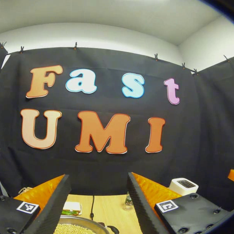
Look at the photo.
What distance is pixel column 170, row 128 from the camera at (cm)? ~94 cm
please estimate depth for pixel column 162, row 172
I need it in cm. ~88 cm
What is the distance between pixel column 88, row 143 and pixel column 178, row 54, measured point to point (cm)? ~168 cm
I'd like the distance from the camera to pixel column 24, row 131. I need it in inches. ~27 in
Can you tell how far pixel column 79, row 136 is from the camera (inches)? ~31 in
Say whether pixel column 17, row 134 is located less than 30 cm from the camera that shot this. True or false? false
